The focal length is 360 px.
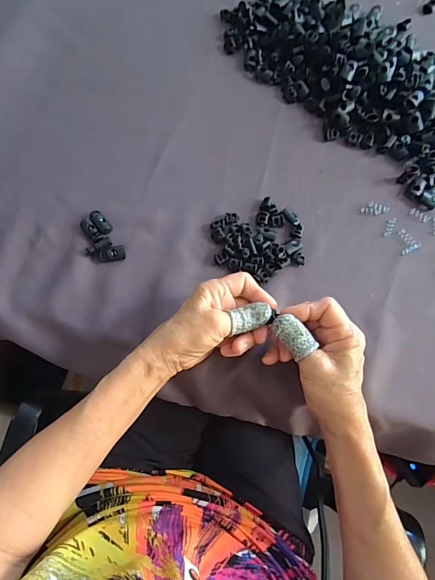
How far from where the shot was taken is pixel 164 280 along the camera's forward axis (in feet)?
1.258

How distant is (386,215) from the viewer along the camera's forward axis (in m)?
0.433

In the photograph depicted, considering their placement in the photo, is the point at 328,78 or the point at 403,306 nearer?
the point at 403,306

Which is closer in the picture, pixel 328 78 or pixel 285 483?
pixel 285 483

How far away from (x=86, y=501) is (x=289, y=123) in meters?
0.477

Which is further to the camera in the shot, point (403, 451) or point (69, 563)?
point (403, 451)

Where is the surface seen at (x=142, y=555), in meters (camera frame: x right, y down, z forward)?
(-0.062, 0.224, 0.260)

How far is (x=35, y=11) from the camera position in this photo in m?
0.480

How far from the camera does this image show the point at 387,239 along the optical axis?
1.394 feet

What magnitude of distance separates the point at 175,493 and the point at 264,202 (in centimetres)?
32.4

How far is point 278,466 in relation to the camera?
40.2 cm

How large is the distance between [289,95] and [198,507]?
0.468 m

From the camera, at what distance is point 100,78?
1.530 feet

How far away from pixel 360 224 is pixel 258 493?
32.1 cm

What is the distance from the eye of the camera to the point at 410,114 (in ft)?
1.492

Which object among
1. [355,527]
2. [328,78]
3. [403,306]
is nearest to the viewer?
[355,527]

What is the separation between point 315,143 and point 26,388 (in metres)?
0.734

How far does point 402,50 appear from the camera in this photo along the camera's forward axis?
18.82 inches

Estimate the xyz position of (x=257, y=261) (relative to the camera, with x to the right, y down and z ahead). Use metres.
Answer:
(0.040, -0.025, 0.392)

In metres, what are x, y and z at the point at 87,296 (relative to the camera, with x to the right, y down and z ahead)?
(-0.138, 0.010, 0.367)

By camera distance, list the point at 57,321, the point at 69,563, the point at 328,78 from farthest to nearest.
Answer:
the point at 328,78
the point at 57,321
the point at 69,563

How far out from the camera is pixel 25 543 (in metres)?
0.233

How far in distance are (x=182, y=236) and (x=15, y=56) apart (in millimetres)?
294
